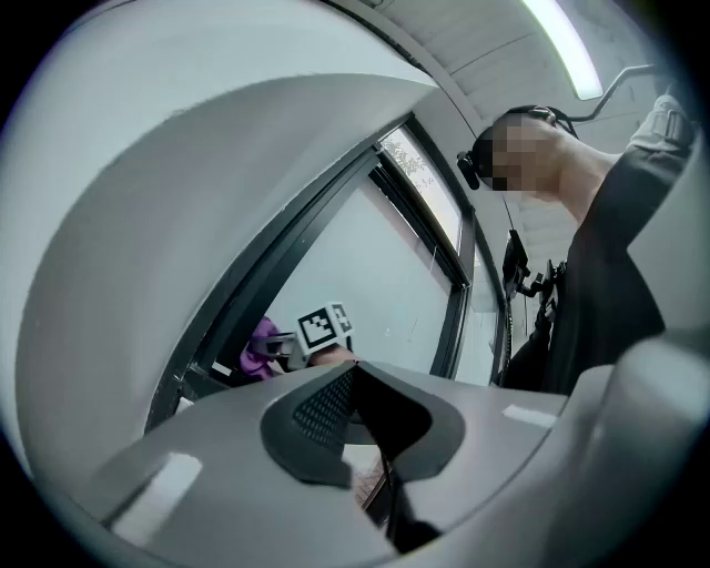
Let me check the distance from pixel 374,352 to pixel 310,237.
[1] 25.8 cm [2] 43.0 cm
2
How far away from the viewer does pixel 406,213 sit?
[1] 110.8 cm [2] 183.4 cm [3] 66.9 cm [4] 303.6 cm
3
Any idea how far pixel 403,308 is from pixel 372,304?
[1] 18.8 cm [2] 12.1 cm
1
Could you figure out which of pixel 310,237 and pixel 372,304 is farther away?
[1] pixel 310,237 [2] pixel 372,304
2
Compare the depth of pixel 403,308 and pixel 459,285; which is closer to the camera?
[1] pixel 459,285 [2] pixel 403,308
2
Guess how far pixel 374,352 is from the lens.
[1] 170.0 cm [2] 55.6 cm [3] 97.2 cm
2
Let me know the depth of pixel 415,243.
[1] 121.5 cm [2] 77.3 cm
2
